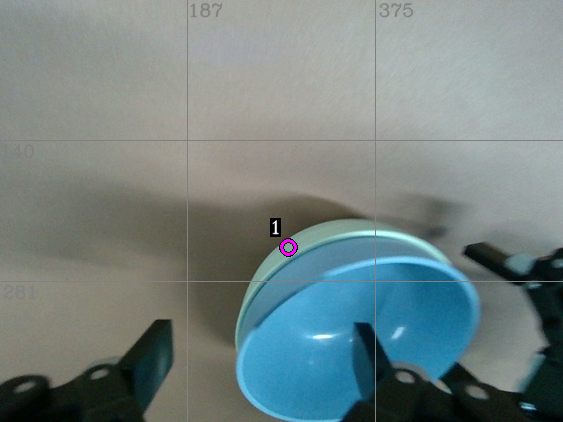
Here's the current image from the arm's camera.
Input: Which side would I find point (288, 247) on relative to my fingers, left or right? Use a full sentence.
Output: Compared with the jaws, point (288, 247) is off to the right.
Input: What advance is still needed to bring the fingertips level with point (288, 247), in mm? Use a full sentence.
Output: Depth-wise, along the approach, point (288, 247) lies in front of the fingers by 25 millimetres.
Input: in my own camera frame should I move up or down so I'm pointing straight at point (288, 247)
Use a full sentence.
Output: Aiming the end effector at point (288, 247) requires, in the camera image, a move up.
